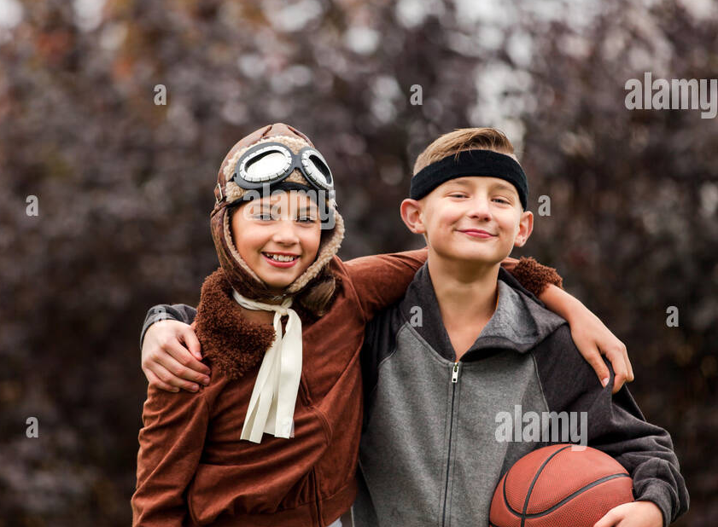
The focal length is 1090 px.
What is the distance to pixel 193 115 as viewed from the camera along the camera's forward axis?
6.11m

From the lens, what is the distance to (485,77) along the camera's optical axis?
5990 millimetres

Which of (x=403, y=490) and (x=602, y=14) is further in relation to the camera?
(x=602, y=14)

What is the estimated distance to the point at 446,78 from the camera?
587cm

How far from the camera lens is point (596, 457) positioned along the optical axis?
289cm

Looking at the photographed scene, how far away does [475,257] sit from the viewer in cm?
300

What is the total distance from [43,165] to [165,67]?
93 cm

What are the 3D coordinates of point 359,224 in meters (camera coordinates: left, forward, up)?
(0.00, 5.90, 0.21)

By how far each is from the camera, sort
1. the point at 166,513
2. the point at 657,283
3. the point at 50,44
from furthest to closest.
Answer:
1. the point at 50,44
2. the point at 657,283
3. the point at 166,513

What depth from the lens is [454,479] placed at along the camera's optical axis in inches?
118

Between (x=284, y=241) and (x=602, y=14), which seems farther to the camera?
(x=602, y=14)

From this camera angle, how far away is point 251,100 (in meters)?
6.03

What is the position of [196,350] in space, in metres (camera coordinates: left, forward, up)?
(0.44, 2.91, -0.23)

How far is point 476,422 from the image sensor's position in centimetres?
302

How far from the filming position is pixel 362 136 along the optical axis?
6.08m

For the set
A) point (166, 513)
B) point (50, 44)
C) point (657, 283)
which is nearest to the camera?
point (166, 513)

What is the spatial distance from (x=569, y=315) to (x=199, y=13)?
4.06m

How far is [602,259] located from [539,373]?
2535mm

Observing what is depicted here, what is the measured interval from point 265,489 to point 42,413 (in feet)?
10.4

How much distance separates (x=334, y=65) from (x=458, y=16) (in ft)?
2.41

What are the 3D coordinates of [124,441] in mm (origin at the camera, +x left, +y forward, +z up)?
(1311, 6027, -995)

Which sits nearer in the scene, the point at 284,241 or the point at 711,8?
the point at 284,241

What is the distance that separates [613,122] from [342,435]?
3.14 metres
